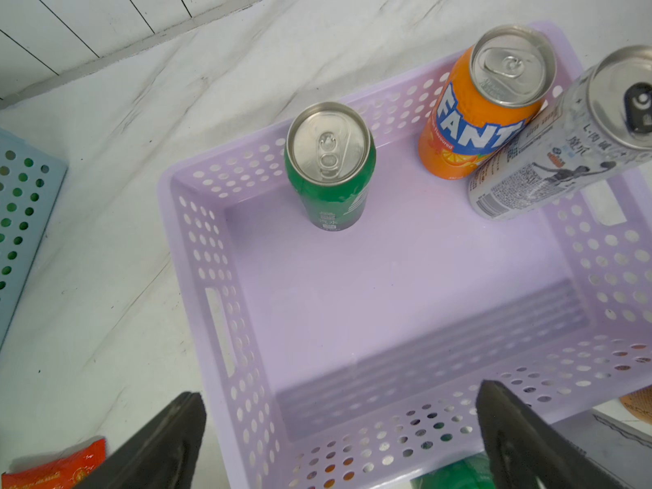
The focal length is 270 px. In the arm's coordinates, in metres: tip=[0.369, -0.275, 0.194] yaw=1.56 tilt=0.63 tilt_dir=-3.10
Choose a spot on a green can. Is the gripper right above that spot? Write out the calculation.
Green can: pixel (328, 169)
Where the gripper would land: (330, 331)
Offset right in the picture: about 0.001 m
Offset up in the picture: about 0.105 m
Picture right, in the arm's axes = (cos(yaw), sin(yaw)) = (cos(1.56), sin(1.56)) = (0.011, 1.000)
Picture up, in the arm's axes = (-sin(yaw), cos(yaw)) = (-1.000, 0.011)
Move = offset right * picture right + offset up * picture up = 0.001 * (0.011, 1.000) + 0.105 * (-1.000, 0.011) = (-0.105, 0.002) m
New position = tip + move = (0.369, -0.275) + (-0.105, 0.002) = (0.264, -0.273) m
Distance to move = sqrt((-0.105)^2 + 0.002^2) = 0.105 m
Lined up (within 0.02 m)? 0.105 >= 0.02, so no
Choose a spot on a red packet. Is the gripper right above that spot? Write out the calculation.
Red packet: pixel (55, 467)
Where the gripper would land: (330, 331)
Offset right in the picture: about -0.259 m
Offset up in the picture: about -0.117 m
Picture right, in the arm's axes = (cos(yaw), sin(yaw)) = (cos(1.56), sin(1.56)) = (0.011, 1.000)
Picture up, in the arm's axes = (-sin(yaw), cos(yaw)) = (-1.000, 0.011)
Move = offset right * picture right + offset up * picture up = -0.259 * (0.011, 1.000) + (-0.117) * (-1.000, 0.011) = (0.114, -0.260) m
New position = tip + move = (0.369, -0.275) + (0.114, -0.260) = (0.483, -0.535) m
Distance to move = sqrt(0.114^2 + (-0.260)^2) = 0.284 m
Lined up (within 0.02 m)? 0.284 >= 0.02, so no
